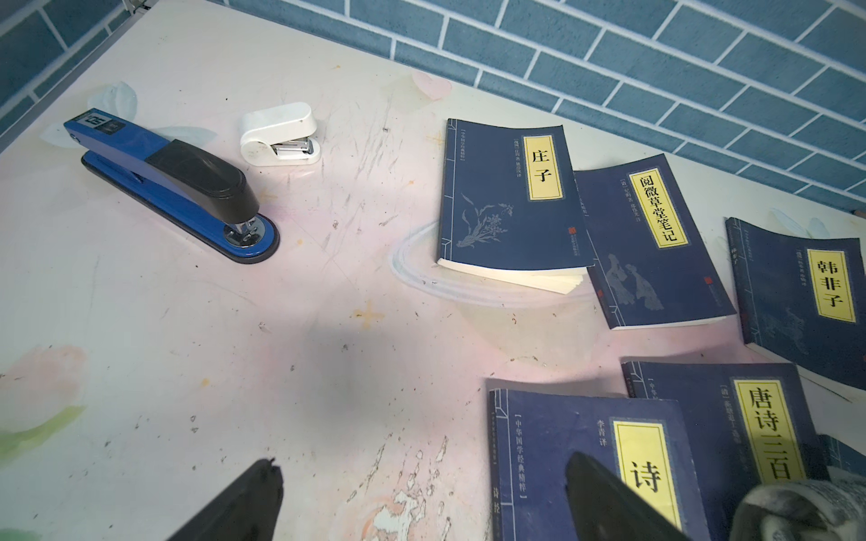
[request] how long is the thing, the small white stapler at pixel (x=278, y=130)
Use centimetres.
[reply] 6.0 centimeters
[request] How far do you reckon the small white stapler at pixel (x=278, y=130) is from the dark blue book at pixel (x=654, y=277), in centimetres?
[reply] 37.3 centimeters
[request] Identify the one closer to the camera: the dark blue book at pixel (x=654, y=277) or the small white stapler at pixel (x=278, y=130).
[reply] The small white stapler
